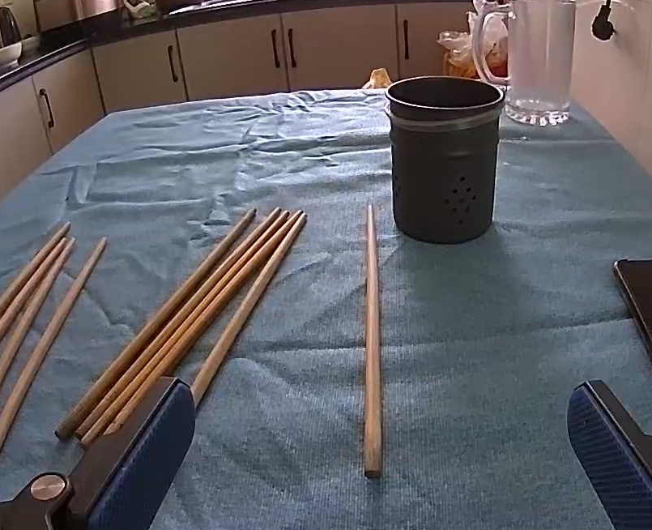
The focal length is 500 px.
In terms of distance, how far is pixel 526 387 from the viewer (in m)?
0.23

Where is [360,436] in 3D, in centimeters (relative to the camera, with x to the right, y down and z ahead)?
(1.5, 7.9, 22.0)

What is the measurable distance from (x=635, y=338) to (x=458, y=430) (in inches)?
4.80

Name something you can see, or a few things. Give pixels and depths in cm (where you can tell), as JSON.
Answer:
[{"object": "dark perforated utensil holder", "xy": [445, 163], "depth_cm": 30.8}, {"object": "single chopstick", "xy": [372, 341], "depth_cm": 26.3}, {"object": "clear glass mug", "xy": [536, 57]}]

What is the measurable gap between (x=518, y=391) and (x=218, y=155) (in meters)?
0.40

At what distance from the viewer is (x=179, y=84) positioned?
1.61 metres

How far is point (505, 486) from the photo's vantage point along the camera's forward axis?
7.37 inches

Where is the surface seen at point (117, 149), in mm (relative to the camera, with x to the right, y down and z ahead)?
(-266, -142, 580)

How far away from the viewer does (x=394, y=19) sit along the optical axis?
55.80 inches

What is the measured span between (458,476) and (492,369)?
0.224 feet

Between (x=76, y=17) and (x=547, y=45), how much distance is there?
1.64 m

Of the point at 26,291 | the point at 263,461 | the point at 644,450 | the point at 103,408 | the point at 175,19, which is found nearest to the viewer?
the point at 644,450

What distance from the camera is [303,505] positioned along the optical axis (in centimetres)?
19.3

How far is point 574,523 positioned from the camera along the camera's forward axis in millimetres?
165

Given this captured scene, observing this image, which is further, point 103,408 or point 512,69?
point 512,69

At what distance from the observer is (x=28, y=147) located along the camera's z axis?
1282mm

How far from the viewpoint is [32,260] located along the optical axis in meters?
0.37

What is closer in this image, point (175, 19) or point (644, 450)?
point (644, 450)
